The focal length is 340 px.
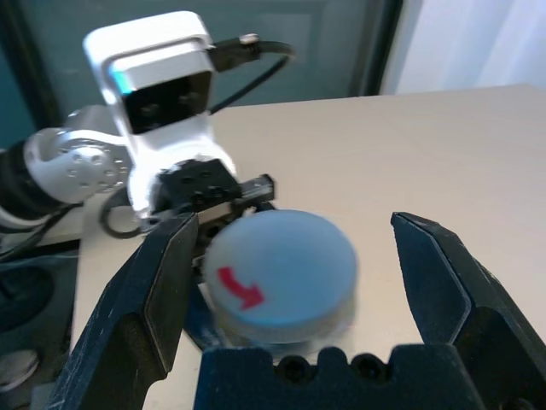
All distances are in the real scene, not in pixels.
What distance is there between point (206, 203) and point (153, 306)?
0.358 feet

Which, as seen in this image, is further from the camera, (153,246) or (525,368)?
(153,246)

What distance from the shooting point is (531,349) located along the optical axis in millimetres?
66

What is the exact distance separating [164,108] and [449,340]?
0.151 m

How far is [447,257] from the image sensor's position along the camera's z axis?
0.089 meters

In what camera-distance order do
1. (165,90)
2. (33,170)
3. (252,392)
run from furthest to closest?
(33,170) → (165,90) → (252,392)

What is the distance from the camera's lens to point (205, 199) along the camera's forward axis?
188 millimetres

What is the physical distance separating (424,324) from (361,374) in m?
0.047

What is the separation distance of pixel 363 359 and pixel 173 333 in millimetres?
54

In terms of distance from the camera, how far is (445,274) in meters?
0.087

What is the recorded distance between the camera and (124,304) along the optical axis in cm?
7.7

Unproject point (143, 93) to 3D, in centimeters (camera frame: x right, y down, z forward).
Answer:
(-5.4, -4.9, 14.8)

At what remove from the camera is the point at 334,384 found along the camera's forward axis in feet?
0.184

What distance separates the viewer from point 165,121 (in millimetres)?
177

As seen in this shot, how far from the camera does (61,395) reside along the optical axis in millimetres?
60

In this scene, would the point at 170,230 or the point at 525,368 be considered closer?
the point at 525,368

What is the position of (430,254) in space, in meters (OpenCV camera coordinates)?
(0.047, 0.014, 0.096)

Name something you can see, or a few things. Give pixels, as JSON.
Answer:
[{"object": "grey cap", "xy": [281, 270]}]
